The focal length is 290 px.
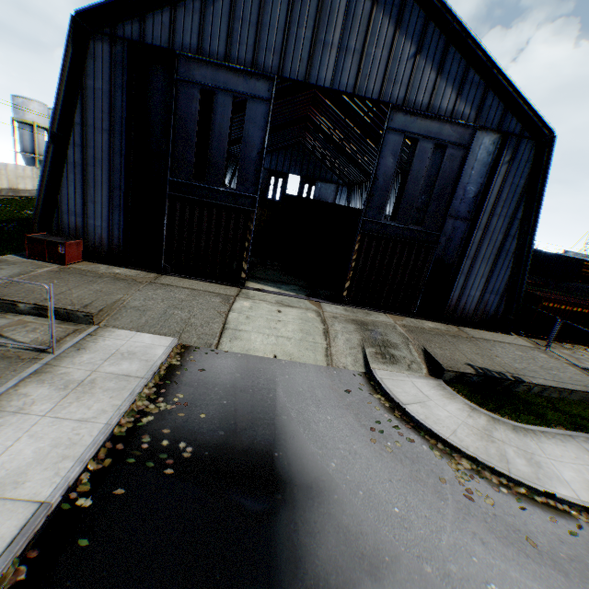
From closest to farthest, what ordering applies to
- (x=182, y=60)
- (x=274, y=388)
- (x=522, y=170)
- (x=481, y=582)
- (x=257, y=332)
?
(x=481, y=582)
(x=274, y=388)
(x=257, y=332)
(x=182, y=60)
(x=522, y=170)

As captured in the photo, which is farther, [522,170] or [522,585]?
[522,170]

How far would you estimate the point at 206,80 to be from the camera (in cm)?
1380

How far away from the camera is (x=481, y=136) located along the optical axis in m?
15.1

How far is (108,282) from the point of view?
13.6 metres

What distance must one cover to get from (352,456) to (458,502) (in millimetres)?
2547

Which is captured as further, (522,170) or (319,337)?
(522,170)

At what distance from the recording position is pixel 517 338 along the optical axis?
18000 millimetres

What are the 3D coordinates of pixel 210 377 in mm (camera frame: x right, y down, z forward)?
(-2714, 2685, 9492)

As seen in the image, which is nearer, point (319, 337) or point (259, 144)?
point (319, 337)

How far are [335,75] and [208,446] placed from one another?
641 inches

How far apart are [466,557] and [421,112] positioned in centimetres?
1681

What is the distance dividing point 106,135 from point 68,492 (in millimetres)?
15459

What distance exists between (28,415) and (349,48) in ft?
59.2

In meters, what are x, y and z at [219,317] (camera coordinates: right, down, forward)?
(-3.23, 1.01, 12.69)

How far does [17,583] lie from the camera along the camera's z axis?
4.16 meters

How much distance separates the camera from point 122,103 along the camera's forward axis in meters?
14.1

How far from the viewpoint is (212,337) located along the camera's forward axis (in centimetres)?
1170

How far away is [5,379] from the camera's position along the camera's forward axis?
746 cm

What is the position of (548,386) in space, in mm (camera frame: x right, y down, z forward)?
(10607, 3831, 12320)

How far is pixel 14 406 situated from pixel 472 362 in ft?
51.5

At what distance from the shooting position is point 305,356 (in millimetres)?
11844

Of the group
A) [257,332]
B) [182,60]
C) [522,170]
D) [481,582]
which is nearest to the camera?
[481,582]
